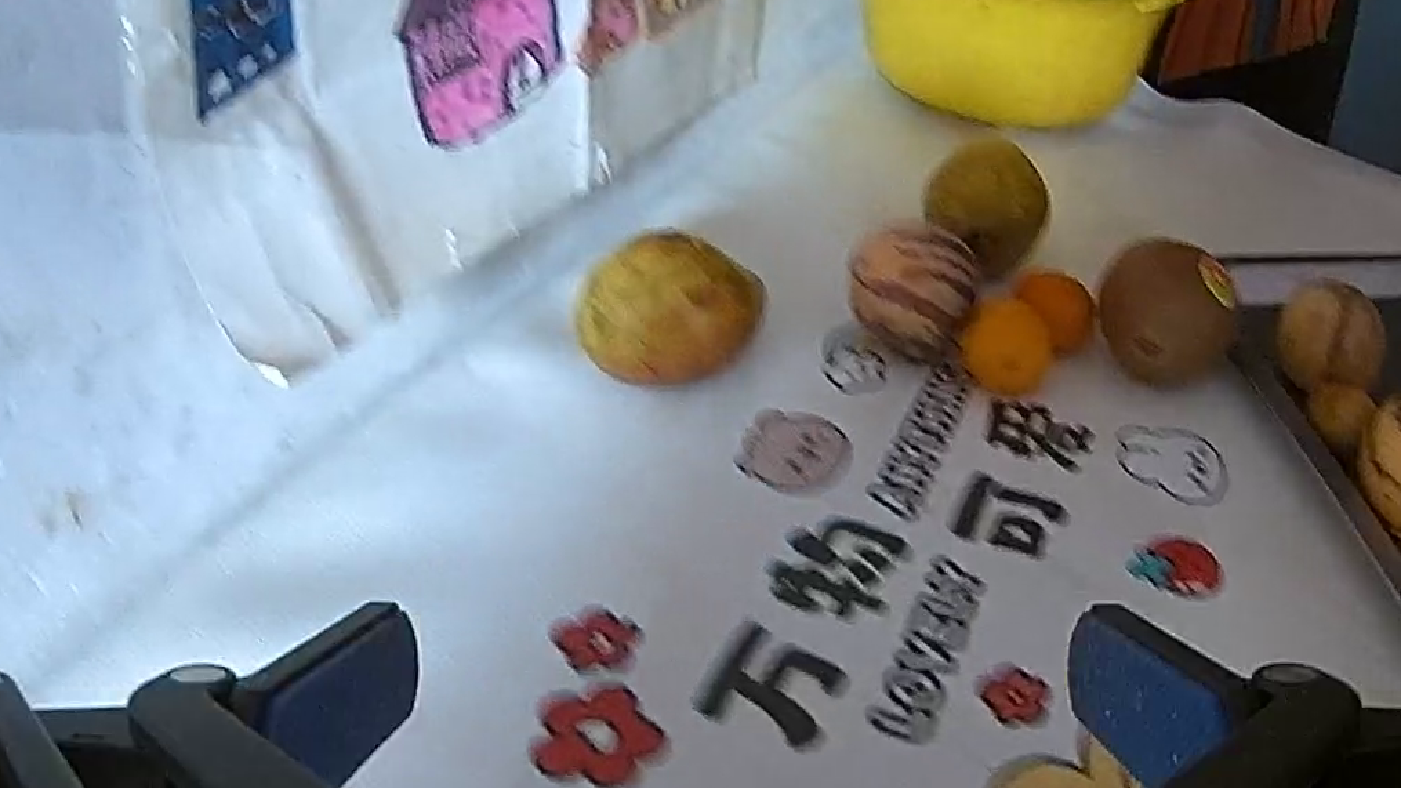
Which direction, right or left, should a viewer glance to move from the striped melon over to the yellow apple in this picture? left
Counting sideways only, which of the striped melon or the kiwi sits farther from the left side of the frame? the kiwi
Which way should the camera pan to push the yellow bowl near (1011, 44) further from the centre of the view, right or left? left
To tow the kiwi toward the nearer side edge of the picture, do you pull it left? no
